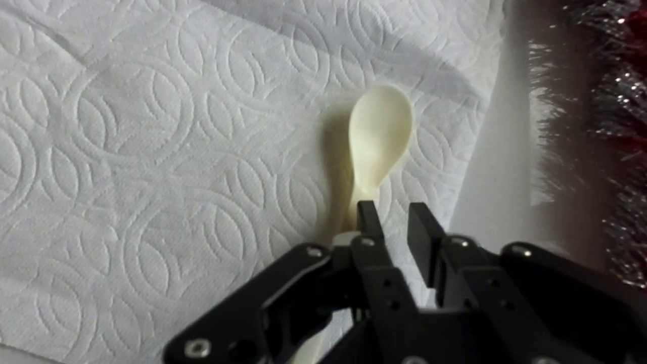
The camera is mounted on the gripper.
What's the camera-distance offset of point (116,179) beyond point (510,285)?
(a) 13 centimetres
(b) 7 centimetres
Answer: b
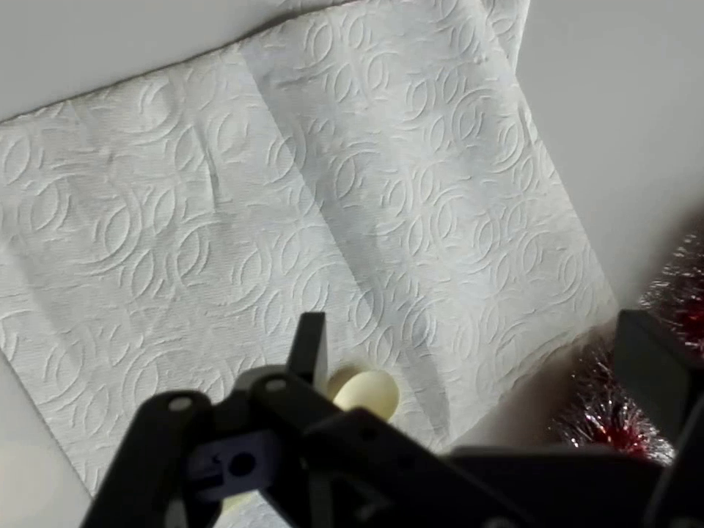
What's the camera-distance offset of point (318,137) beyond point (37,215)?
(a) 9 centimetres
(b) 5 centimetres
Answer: b
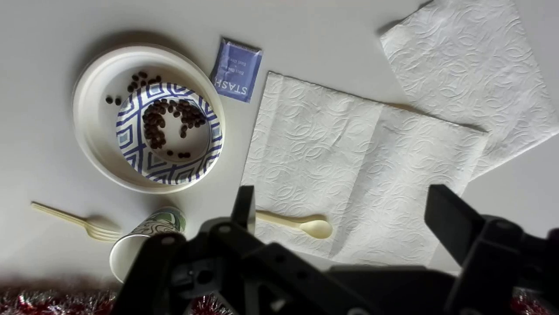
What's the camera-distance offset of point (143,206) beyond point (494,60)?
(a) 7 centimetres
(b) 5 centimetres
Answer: a
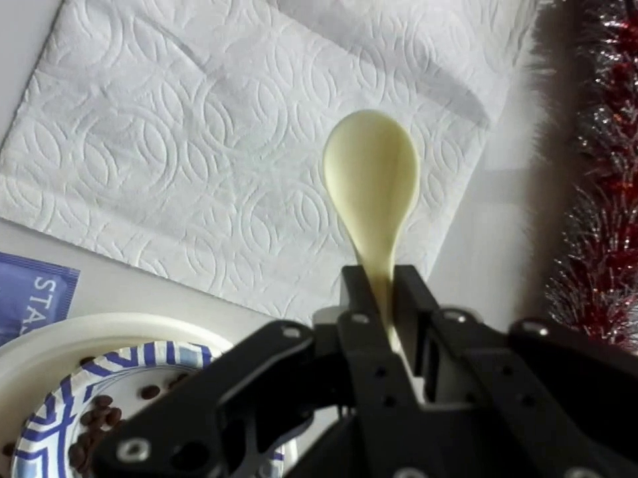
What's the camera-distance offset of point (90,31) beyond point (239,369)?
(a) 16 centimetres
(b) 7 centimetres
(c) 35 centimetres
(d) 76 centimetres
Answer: a
